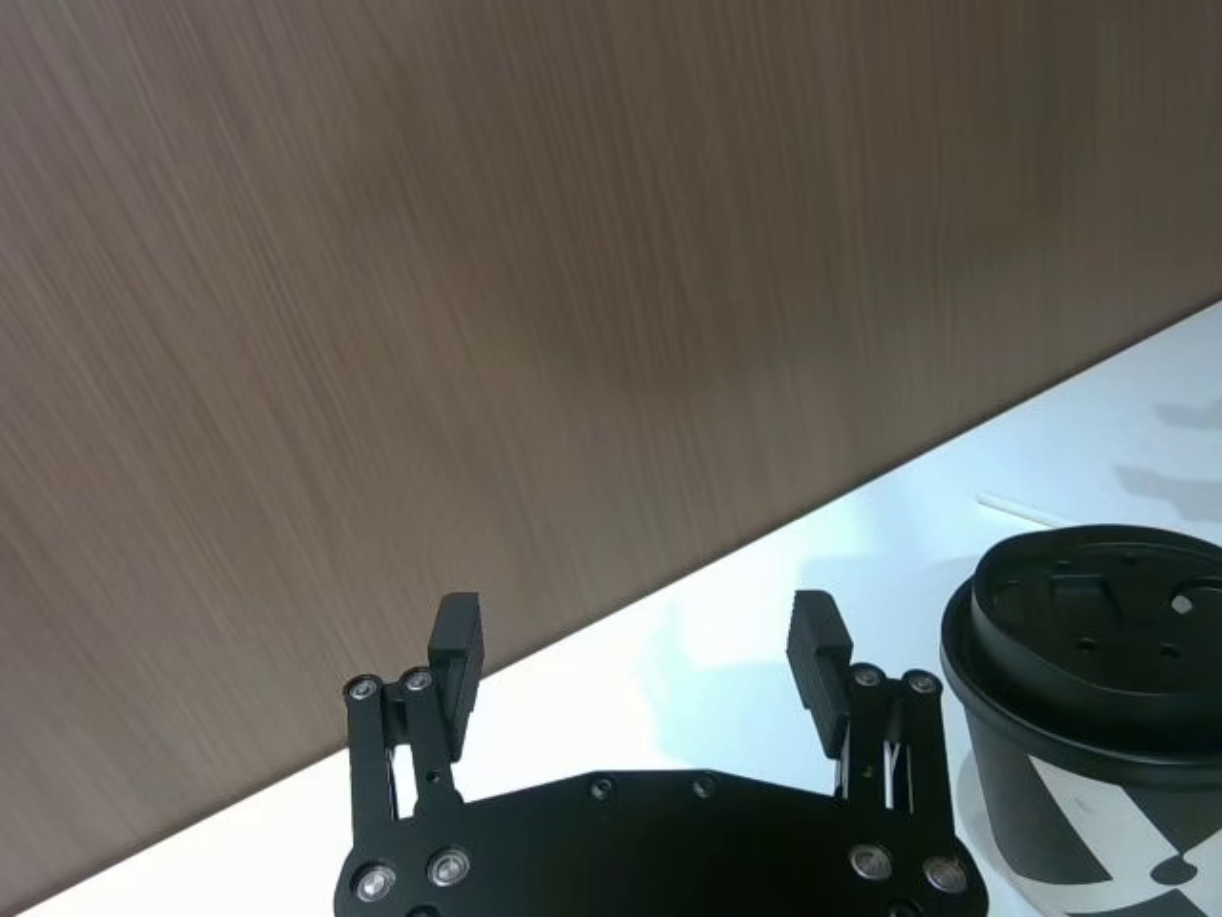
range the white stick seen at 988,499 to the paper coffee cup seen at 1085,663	28.1 cm
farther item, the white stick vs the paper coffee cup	the white stick
